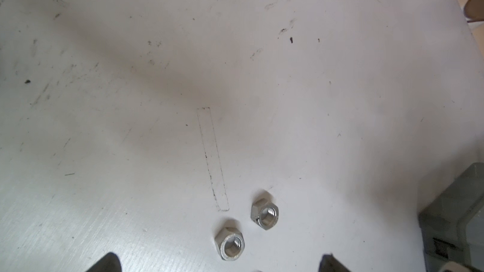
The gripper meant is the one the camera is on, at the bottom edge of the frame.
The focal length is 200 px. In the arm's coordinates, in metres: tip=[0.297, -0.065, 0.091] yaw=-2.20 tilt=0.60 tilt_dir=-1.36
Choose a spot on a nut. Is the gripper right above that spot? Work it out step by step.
Nut: at (229, 240)
Going straight down, the gripper lands at: (177, 214)
Offset right in the image: about 0.045 m
Offset up in the image: about -0.026 m
Image right, in the arm's axes = (cos(yaw), sin(yaw)) = (cos(-2.20), sin(-2.20)) = (-0.589, -0.808)
Image up, in the arm's axes = (-sin(yaw), cos(yaw)) = (0.808, -0.589)
Move = offset right * image right + offset up * image up = 0.045 * (-0.589, -0.808) + (-0.026) * (0.808, -0.589) = (-0.048, -0.021) m
Target = tip + move = (0.297, -0.065) + (-0.048, -0.021) = (0.249, -0.086) m
Distance to move = sqrt((-0.048)^2 + (-0.021)^2) = 0.052 m
Lined up (within 0.02 m)? 0.052 >= 0.02, so no
